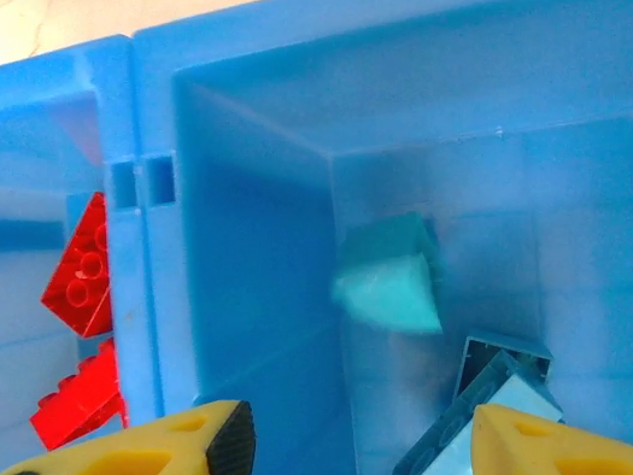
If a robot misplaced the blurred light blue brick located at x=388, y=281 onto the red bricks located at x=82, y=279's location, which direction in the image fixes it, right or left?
right

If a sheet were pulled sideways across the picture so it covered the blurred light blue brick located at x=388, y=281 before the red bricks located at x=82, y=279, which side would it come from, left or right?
right

